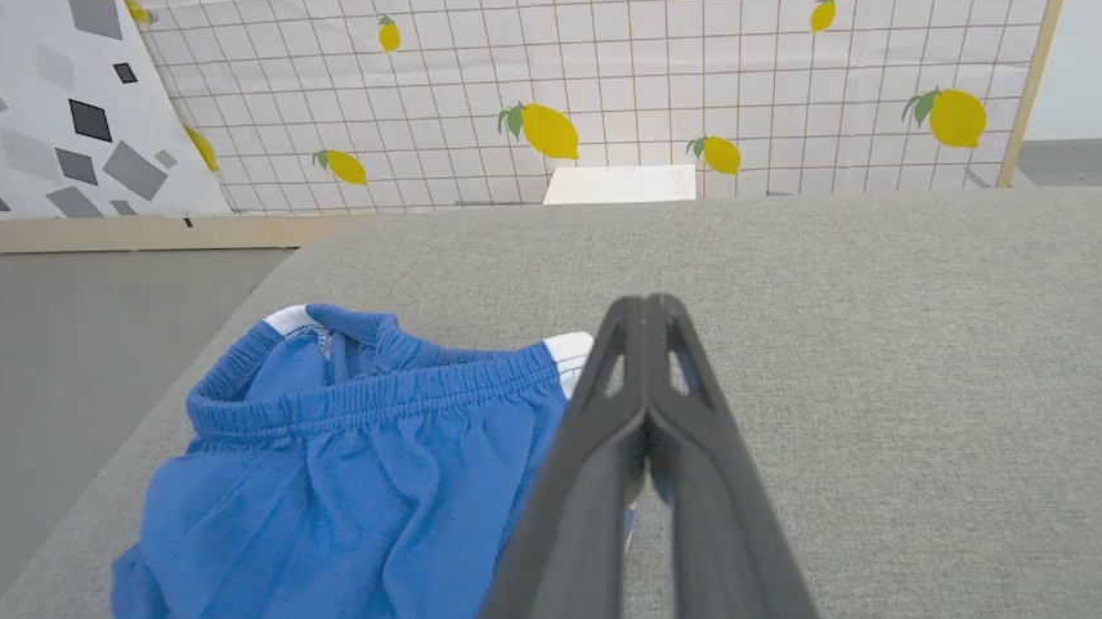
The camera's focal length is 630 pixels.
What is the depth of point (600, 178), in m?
0.94
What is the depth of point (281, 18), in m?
0.85
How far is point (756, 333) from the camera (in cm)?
31.5
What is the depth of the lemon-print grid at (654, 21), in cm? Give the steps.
Actual span ≈ 119.2 cm
Edges: (157, 21), (1039, 21)
Span in pixels = 1039 - 157 = 882 px
Depth = focal length * actual span / span in pixels = 630 * 119.2 / 882 = 85.1 cm
